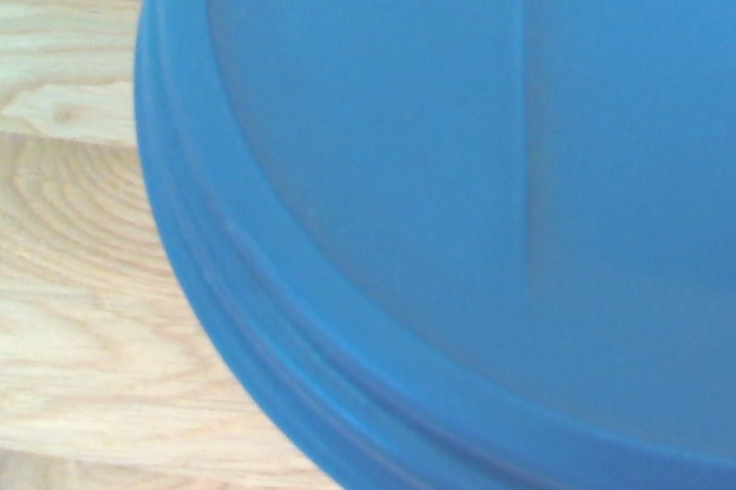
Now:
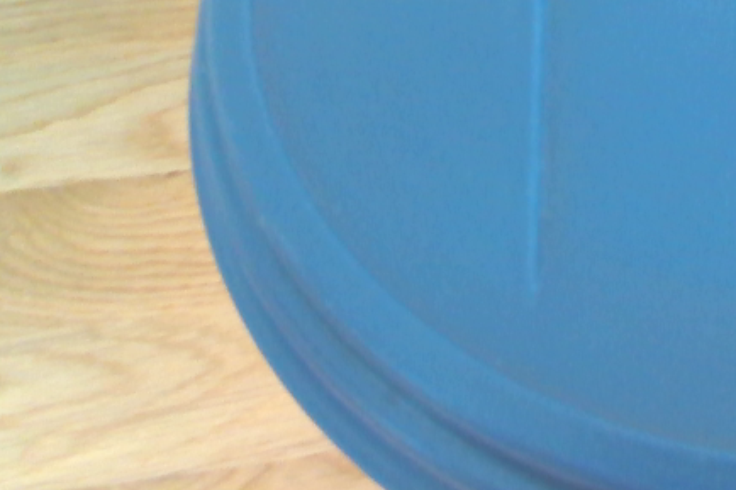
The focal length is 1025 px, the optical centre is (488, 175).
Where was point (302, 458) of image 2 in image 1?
[260, 488]
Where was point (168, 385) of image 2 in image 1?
[151, 374]
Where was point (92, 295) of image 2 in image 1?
[104, 263]
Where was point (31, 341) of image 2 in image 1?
[34, 293]
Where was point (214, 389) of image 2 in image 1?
[194, 390]
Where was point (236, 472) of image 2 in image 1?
[192, 481]
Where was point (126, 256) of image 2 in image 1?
[148, 233]
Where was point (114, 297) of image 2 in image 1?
[125, 271]
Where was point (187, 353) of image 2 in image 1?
[178, 347]
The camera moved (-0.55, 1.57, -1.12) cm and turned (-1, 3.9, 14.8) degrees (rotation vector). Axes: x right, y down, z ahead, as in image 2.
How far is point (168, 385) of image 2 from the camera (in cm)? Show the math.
Match in image 1: (151, 374)
Lens distortion: small
Corrected for the turn = (151, 374) rotated by (1, -3.9, -14.8) degrees = (136, 450)
Shift in y = 450 - 385 = 65 px
Pixels from centre = 450 - 175 = 275 px
Depth = (focal length × move down - pixels from centre × move ahead) / shift = (1025 × 1.57 - 275 × (-1.12)) / 65 = (1609.25 - (-308)) / 65 = 1917.25 / 65 = 29.5 cm
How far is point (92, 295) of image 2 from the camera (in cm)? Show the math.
Match in image 1: (104, 263)
Lens distortion: small
Corrected for the turn = (104, 263) rotated by (1, -3.9, -14.8) degrees = (58, 354)
Shift in y = 354 - 295 = 59 px
Pixels from centre = 354 - 175 = 179 px
Depth = (focal length × move down - pixels from centre × move ahead) / shift = (1025 × 1.57 - 179 × (-1.12)) / 59 = (1609.25 - (-200.48)) / 59 = 1809.73 / 59 = 30.7 cm
